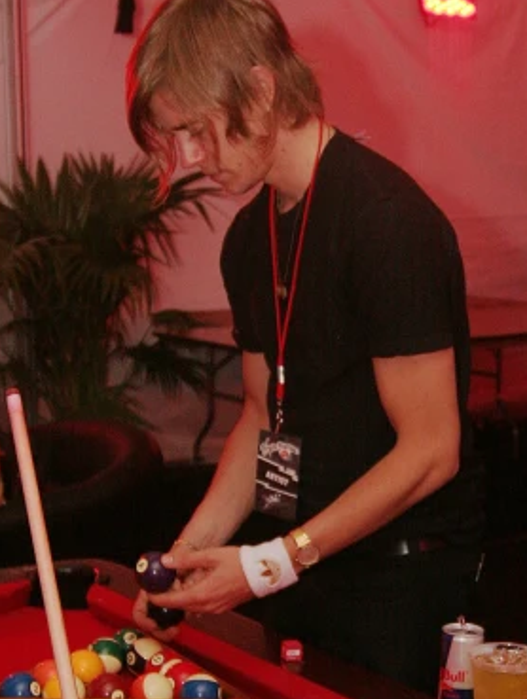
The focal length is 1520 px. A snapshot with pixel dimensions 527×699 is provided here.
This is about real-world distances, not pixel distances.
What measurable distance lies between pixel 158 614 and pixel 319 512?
0.26m

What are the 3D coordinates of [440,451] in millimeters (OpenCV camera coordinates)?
(223, 129, 1900)

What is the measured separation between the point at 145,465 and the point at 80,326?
195 cm

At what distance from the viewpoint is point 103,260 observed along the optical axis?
18.4 feet

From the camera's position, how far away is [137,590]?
2213 millimetres

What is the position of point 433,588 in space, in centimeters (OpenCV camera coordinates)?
(23, 33, 206)

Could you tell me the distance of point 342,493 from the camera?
2.01 metres

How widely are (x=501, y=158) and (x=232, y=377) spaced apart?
5.84ft

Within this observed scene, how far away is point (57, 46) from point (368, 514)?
4.53 m

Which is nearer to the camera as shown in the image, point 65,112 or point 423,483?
point 423,483

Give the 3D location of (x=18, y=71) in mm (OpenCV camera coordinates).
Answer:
(-938, -1064, 5966)

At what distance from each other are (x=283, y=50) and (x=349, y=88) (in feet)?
16.3

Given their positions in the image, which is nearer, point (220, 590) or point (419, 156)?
point (220, 590)

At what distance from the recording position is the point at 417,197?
1.96 meters

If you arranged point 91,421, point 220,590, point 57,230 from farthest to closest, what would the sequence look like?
point 57,230, point 91,421, point 220,590

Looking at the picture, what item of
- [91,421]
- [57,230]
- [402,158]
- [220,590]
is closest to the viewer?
[220,590]

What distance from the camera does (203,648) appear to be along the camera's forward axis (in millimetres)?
1916

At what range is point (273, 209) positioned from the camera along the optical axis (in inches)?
83.3

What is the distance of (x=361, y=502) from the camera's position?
6.22 feet

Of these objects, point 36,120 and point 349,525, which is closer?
point 349,525

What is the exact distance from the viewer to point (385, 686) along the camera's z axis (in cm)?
179

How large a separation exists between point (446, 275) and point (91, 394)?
12.8 feet

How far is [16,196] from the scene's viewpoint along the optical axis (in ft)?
18.8
